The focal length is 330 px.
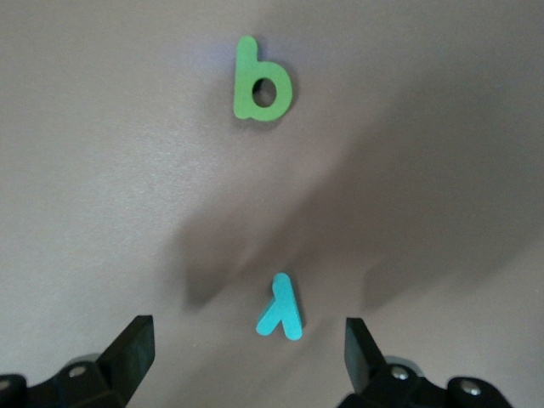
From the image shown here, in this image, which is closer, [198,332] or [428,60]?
[428,60]

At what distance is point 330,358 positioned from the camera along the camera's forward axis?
180 millimetres

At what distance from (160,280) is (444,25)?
0.177 m

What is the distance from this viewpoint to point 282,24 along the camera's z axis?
13.8 centimetres

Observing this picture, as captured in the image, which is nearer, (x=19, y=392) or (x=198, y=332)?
(x=19, y=392)

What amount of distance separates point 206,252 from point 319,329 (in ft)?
0.240

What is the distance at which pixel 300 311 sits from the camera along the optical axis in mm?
173

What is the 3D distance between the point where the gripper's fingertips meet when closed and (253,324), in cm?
1.3

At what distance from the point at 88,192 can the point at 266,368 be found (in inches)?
5.23

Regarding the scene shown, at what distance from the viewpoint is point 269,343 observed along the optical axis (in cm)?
17.9

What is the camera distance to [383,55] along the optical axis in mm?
139

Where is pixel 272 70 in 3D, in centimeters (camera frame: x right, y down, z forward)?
(-0.1, -5.6, 13.6)

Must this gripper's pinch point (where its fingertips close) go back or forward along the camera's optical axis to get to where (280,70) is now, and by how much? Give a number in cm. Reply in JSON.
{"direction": "back", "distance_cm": 2.8}

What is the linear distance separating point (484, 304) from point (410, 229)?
0.193 feet

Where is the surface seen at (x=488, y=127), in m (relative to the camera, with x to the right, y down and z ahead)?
(0.095, -0.035, 0.145)

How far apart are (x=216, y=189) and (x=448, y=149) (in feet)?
0.357

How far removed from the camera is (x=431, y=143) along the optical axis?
0.485 feet

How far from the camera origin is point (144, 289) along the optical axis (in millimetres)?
174

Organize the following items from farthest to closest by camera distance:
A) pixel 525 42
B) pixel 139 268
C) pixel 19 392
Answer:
pixel 139 268
pixel 525 42
pixel 19 392

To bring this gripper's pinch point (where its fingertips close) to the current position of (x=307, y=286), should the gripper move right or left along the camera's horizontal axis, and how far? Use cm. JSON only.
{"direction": "right", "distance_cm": 2.8}

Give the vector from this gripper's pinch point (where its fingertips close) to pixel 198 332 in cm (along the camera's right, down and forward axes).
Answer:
(-3.1, 1.0, 1.6)

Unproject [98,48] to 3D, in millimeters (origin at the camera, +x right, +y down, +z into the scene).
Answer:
(-78, -69, 144)

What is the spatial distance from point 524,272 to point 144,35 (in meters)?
0.212

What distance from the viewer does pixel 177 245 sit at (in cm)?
16.6

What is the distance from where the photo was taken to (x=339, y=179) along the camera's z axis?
15.4 cm

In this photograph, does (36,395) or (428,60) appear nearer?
(36,395)

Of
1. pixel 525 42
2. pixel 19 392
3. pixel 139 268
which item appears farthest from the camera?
pixel 139 268
